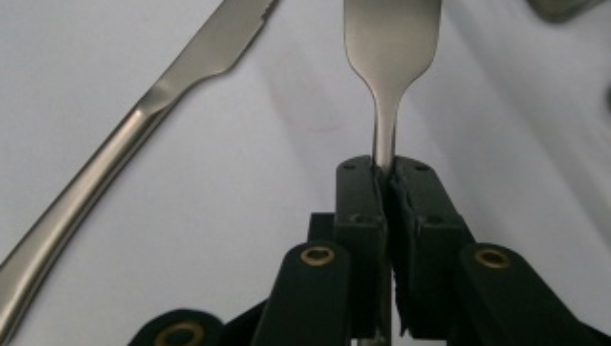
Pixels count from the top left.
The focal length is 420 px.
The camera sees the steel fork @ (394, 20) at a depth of 3.3 in.
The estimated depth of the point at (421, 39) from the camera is 3.3 in.
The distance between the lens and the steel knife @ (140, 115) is 6.6 in.
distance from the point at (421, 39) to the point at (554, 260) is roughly 4.2 in
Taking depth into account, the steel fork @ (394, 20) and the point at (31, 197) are 6.2 in apart.
